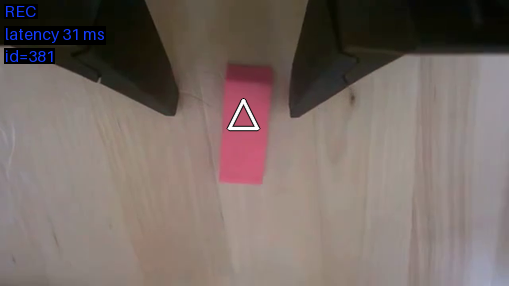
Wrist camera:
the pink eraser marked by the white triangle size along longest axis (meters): 0.048
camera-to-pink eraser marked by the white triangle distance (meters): 0.100
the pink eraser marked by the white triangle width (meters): 0.018
